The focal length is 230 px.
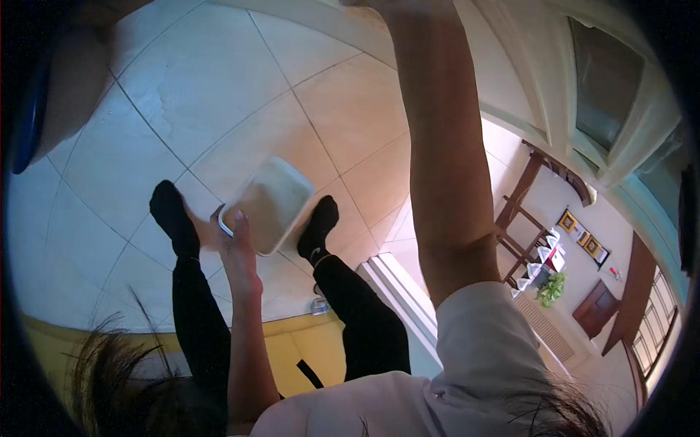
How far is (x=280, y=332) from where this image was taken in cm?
94.4

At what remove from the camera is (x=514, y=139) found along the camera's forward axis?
117.9 cm

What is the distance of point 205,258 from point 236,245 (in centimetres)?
36.4

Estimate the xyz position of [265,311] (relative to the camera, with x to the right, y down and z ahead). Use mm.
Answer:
(-423, 441, 970)

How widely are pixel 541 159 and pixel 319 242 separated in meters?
2.15

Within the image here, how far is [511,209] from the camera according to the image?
5.921ft

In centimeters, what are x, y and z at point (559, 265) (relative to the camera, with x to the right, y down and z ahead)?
(157.6, 34.5, 113.7)

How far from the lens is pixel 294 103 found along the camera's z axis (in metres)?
0.48

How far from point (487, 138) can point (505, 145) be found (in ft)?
1.01

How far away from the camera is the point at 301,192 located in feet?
1.14

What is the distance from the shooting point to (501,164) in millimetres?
1303

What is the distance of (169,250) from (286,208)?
16.22 inches

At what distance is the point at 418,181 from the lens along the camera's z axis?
180 mm

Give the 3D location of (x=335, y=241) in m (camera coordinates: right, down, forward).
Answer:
(-0.065, 0.078, 0.830)

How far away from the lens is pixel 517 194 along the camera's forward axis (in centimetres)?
171.8

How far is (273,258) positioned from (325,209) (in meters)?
0.37

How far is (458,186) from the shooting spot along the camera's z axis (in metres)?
0.16

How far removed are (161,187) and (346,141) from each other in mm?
548
